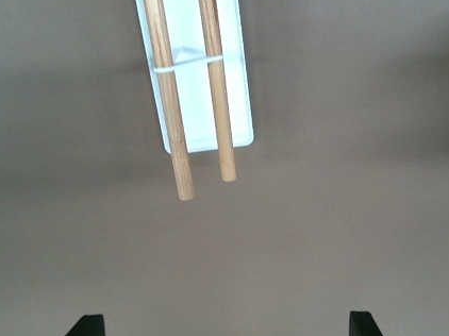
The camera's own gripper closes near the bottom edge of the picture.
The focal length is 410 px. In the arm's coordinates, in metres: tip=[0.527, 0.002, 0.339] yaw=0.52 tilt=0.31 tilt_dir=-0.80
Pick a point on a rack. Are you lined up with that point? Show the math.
Rack: at (189, 44)
Spot straight below the gripper: (223, 135)
Offset right in the image ≈ -0.031 m
Offset up in the image ≈ 0.073 m
Image right, in the arm's axes = (cos(yaw), sin(yaw)) = (cos(0.52), sin(0.52)) = (0.868, 0.497)
Image up, in the arm's axes = (-sin(yaw), cos(yaw)) = (-0.497, 0.868)
Move = offset right × image right + offset up × image up = -0.031 × (0.868, 0.497) + 0.073 × (-0.497, 0.868) = (-0.063, 0.048) m
Goal = tip + move = (0.527, 0.002) + (-0.063, 0.048) = (0.464, 0.050) m
Length of the move = √((-0.063)² + 0.048²) = 0.079 m
Lined up (within 0.02 m)? 0.079 ≥ 0.02, so no
